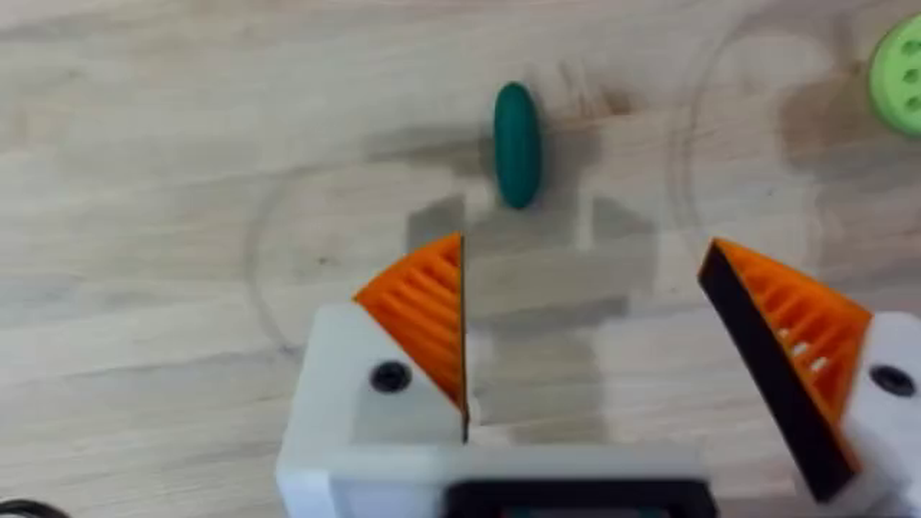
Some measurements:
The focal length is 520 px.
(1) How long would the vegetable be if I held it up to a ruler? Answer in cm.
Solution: 8.9 centimeters
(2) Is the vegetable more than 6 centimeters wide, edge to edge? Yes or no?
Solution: no
